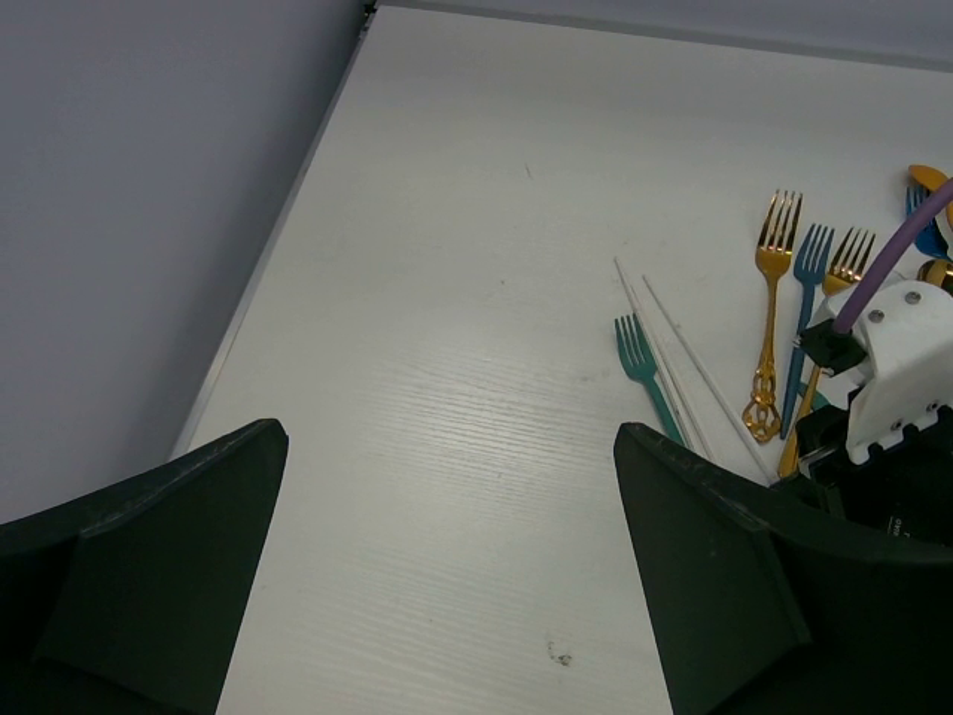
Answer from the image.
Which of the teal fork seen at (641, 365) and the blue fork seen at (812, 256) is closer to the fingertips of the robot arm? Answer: The teal fork
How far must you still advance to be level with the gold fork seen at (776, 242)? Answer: Approximately 287 millimetres
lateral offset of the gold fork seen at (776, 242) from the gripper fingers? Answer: 247 millimetres right
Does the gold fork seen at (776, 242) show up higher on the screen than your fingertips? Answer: Yes
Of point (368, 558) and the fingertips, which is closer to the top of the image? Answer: The fingertips
